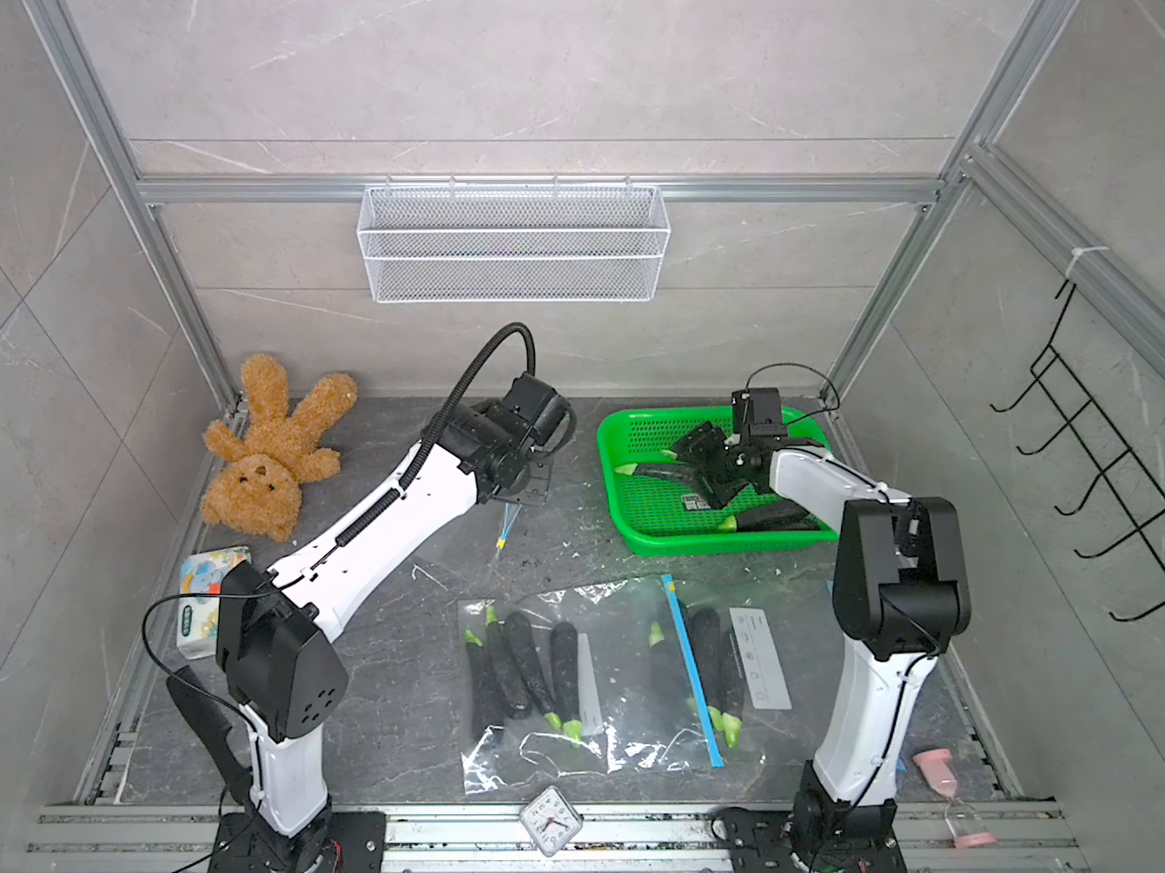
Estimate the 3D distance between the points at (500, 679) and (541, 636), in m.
0.10
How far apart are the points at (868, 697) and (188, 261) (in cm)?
111.3
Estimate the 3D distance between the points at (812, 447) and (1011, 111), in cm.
55.6
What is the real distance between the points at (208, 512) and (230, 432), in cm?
13.5
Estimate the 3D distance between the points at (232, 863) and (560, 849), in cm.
38.5
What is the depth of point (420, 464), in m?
0.55
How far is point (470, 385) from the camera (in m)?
0.59
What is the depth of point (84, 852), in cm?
76.5
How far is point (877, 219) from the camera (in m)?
0.99
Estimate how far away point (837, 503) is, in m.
0.63
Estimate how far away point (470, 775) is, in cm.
78.6
